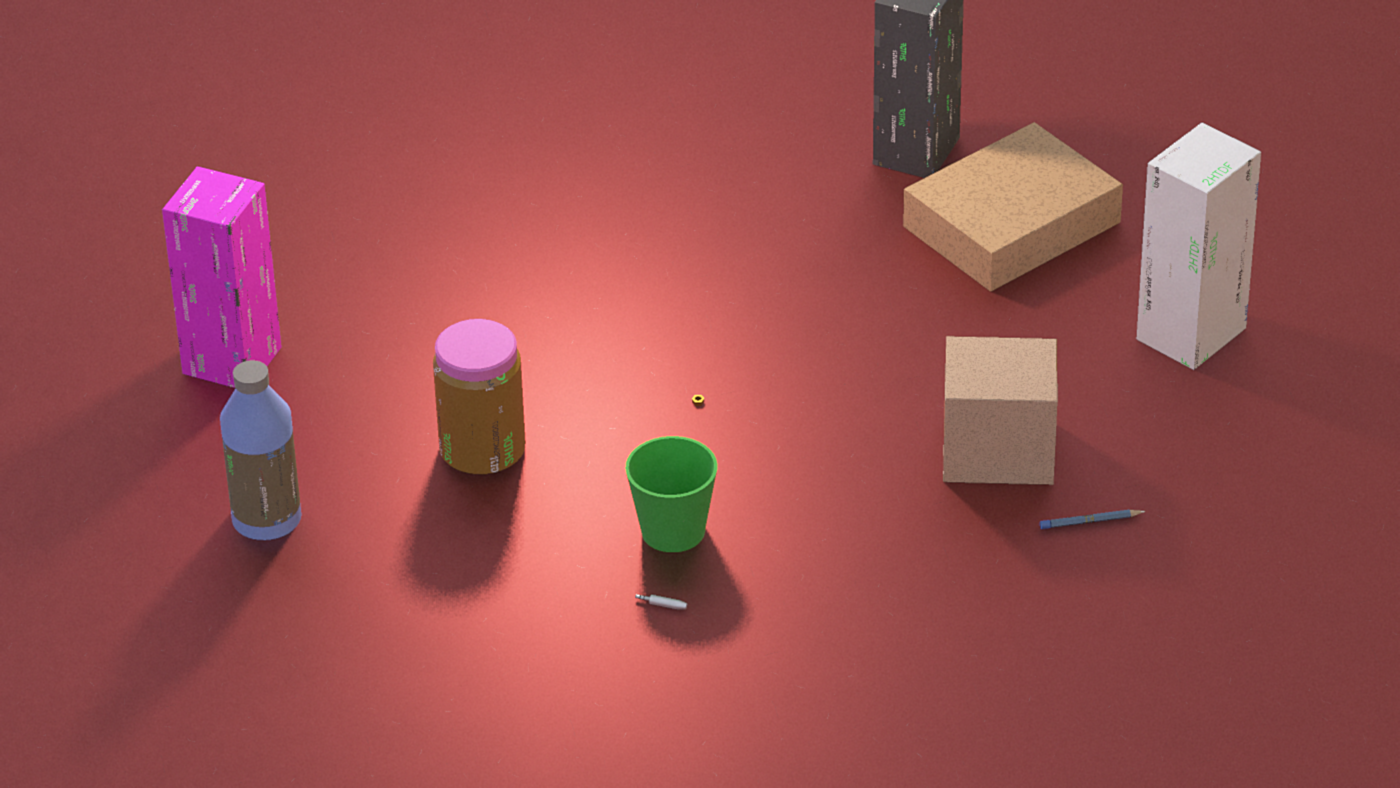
From where the picture was taken, the plug at (663,601) is about 3.73m away.
Looking through the camera, the spot at pixel (832,454) is about 3.88m away.
The estimated depth of the bottle at (259,456) from the camera is 3.75m.
Measured from the camera, the cup at (672,490) is 3.82m away.
Measured from the camera, the spot at pixel (1010,465) is 3.83m away.
The distance separating the plug at (663,601) and the cup at (672,490) is roughly 0.13m.
